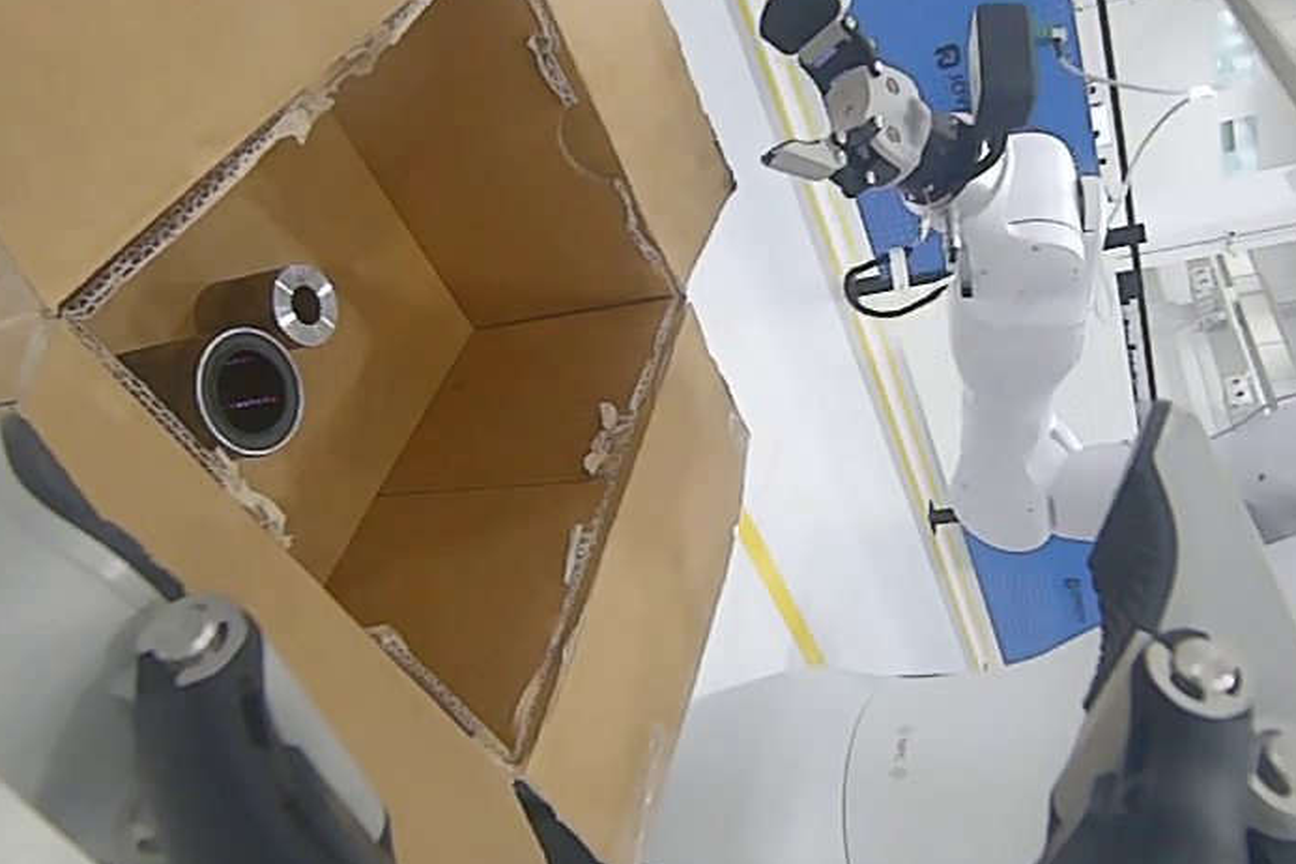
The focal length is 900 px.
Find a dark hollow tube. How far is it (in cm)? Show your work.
Pixel: (249, 386)
Edges: (186, 339), (286, 442)
Apparent span = √((286 - 186)² + (442 - 339)²) = 144 px
Actual span ≈ 5.4 cm
Distance = focal length · actual span / apparent span = 900 · 5.4 / 144 = 33.8 cm
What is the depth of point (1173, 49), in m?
6.228
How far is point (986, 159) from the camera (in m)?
0.569
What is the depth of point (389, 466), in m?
0.508
